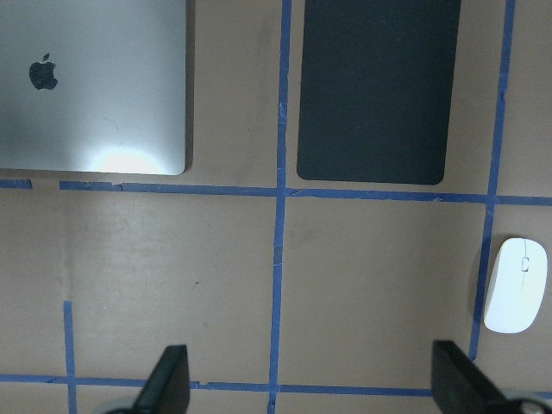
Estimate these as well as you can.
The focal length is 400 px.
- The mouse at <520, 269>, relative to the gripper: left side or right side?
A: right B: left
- A
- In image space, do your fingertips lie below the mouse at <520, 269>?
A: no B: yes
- B
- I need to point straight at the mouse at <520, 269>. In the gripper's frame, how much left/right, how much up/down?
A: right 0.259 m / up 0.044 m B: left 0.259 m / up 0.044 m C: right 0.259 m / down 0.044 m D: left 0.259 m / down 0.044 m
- C
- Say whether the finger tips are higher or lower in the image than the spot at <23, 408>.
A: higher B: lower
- A
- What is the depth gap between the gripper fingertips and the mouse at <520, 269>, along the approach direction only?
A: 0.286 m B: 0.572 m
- A
